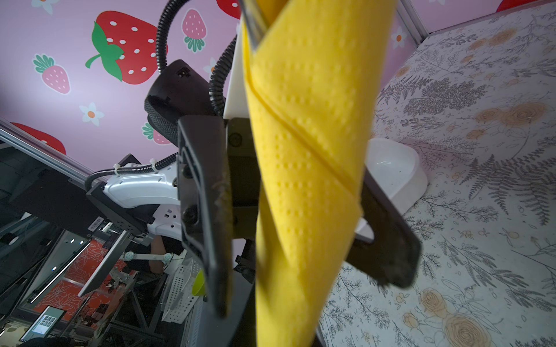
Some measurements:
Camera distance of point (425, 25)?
0.613m.
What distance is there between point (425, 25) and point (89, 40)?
0.982m.
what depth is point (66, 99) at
0.554m.
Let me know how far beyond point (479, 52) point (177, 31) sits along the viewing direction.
0.123m.
